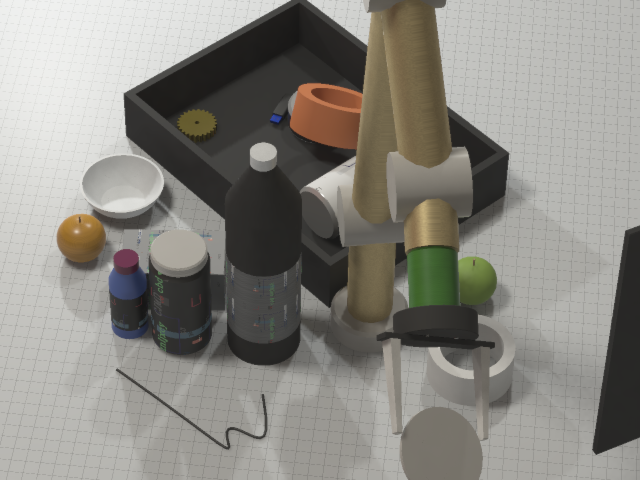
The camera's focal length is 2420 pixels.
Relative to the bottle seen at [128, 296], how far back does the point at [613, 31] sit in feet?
1.5 ft

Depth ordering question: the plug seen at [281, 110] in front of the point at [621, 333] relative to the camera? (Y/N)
N

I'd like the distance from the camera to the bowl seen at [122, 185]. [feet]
10.1 ft

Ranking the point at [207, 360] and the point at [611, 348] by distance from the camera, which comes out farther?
The point at [207, 360]

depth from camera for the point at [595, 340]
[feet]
9.6 ft

